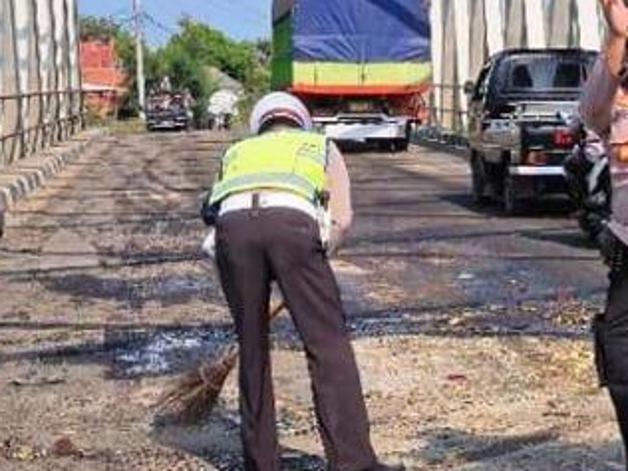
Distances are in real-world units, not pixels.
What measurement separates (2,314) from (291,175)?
4.93 meters

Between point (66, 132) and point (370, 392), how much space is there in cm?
3462

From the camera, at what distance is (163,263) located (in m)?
12.7

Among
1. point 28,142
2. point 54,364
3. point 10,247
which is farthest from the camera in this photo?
point 28,142

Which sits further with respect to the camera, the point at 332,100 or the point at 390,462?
the point at 332,100

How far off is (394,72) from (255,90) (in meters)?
49.0

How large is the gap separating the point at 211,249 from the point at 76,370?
2.45 m

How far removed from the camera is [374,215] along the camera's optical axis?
16679 mm

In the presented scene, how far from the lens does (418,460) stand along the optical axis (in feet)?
19.1

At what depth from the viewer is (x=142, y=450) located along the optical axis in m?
6.18

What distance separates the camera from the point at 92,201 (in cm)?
2015

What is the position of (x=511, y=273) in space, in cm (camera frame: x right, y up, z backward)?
(145, -28, -1124)

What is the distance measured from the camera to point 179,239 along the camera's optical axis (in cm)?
1468

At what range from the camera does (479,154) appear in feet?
58.0

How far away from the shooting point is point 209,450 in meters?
6.17

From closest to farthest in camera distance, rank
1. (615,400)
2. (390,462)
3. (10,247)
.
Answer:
(615,400) < (390,462) < (10,247)

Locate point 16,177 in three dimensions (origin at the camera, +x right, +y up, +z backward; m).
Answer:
(-4.09, 0.79, -21.81)

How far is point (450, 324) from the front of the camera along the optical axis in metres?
8.91

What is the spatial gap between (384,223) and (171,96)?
48235 mm

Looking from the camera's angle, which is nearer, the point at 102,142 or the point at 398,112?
the point at 398,112

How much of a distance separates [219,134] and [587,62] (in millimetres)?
31112

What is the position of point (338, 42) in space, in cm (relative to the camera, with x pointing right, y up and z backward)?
(51, 386, -3112)
